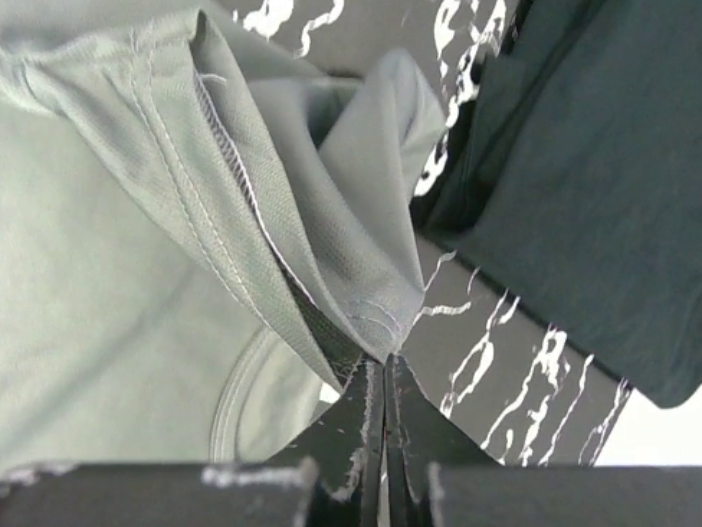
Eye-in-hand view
How far is the spot at column 600, row 293 from where the picture was taken?
A: 32.0 cm B: 54.7 cm
A

Estimate how far from the lens the spot at column 331, row 22 is.
A: 12.4 cm B: 26.6 cm
B

Which is nearer to us in this shot, the spot at column 599, row 238 or the spot at column 344, row 442?
A: the spot at column 599, row 238 B: the spot at column 344, row 442
B

